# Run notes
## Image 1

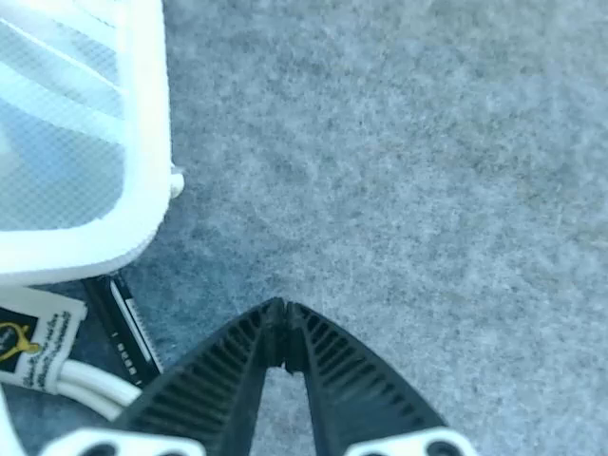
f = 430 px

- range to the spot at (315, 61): 0.15 m.
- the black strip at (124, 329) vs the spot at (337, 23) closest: The black strip at (124, 329).
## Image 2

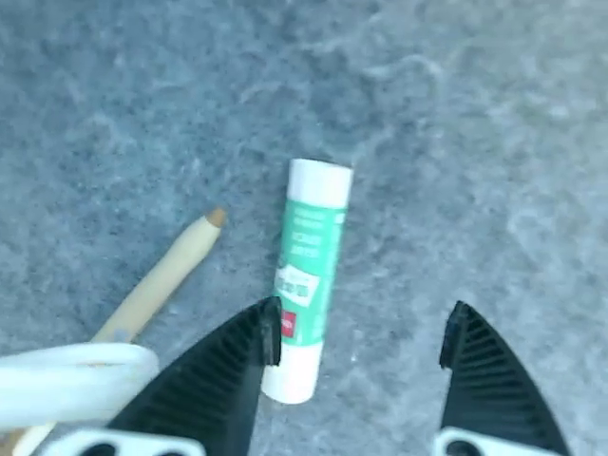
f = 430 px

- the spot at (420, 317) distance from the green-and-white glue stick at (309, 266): 0.05 m.
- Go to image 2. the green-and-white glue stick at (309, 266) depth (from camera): 0.13 m.
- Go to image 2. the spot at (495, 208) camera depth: 0.15 m.
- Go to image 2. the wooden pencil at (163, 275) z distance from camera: 0.15 m.
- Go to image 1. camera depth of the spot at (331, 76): 0.15 m.
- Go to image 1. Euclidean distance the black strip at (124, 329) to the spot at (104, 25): 0.10 m.
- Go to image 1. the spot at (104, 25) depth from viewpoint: 0.14 m.
